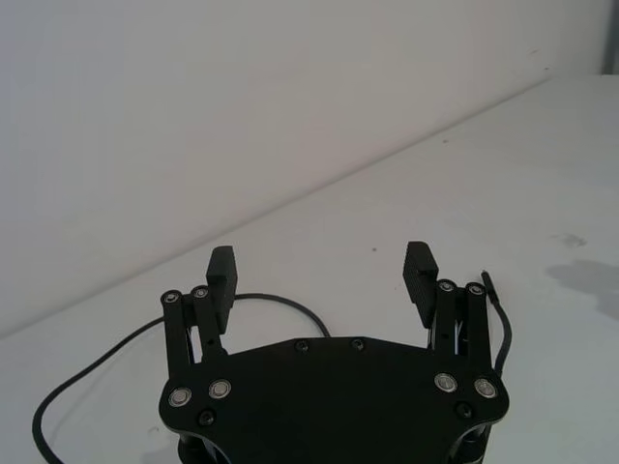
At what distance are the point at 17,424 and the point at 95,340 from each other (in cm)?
7.8

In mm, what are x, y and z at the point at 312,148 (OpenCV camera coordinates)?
(2, -99, 488)

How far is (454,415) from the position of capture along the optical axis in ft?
0.297

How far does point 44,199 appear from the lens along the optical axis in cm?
34.6

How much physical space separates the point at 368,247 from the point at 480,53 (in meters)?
0.415

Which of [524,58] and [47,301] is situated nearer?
[47,301]

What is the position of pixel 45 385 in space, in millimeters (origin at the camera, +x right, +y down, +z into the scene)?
(-216, 130, 308)

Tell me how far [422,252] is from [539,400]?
0.154m

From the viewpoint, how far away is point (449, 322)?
0.130 metres

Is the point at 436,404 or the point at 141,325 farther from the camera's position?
the point at 141,325

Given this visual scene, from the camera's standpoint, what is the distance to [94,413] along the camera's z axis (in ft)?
0.904

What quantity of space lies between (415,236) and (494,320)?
0.123 metres

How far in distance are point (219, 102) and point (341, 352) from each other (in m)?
0.352

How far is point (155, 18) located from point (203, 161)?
141 millimetres

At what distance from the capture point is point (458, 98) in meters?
0.607

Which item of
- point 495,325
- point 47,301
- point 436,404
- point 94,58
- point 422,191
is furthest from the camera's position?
point 422,191

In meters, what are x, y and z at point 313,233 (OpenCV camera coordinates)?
(0.003, 0.008, 0.418)

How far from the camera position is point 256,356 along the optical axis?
0.350 feet

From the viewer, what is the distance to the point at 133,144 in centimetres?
37.0

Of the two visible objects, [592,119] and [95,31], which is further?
[592,119]

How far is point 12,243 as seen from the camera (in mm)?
343

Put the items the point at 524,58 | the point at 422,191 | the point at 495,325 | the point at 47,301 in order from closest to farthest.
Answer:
the point at 495,325 → the point at 47,301 → the point at 422,191 → the point at 524,58

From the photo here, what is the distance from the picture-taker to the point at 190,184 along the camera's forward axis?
41.6 cm
